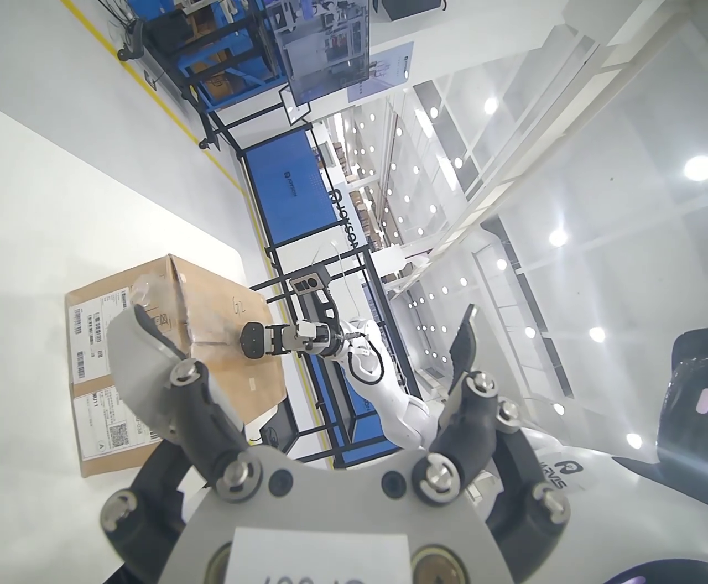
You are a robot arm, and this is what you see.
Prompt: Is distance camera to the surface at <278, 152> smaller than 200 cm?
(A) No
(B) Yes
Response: A

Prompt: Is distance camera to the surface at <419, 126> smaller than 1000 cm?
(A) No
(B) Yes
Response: B

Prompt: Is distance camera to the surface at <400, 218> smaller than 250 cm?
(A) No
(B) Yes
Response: A

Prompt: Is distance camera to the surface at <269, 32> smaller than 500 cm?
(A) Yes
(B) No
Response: A

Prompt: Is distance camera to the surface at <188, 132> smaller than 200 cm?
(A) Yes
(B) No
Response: B

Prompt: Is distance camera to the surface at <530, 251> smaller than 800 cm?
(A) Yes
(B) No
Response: A

